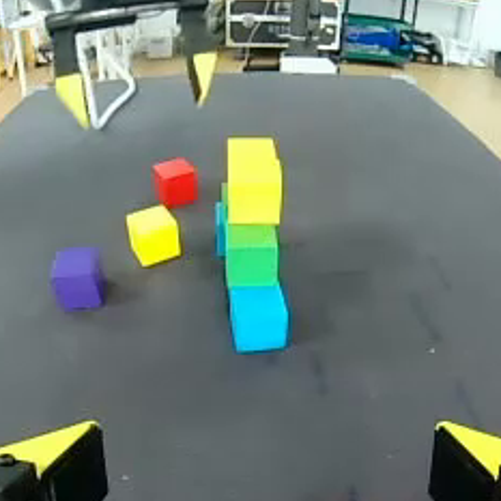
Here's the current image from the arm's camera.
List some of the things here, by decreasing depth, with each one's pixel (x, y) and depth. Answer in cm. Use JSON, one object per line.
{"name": "red cube", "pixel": [175, 181], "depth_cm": 37.9}
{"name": "yellow cube", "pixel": [153, 231], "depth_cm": 31.6}
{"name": "yellow cube", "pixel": [241, 151], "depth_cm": 28.3}
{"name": "purple cube", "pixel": [78, 282], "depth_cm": 27.5}
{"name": "blue cube", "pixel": [259, 315], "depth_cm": 26.1}
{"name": "green cube", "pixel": [252, 252], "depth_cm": 26.1}
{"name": "yellow cube", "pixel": [254, 190], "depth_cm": 25.5}

